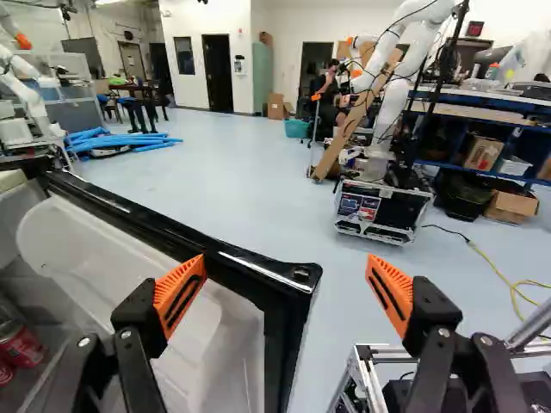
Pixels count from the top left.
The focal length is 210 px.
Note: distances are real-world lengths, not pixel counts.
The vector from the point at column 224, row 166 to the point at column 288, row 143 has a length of 163 centimetres.
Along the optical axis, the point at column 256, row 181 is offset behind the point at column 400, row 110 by 105 centimetres.
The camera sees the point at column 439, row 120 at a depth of 198 centimetres.
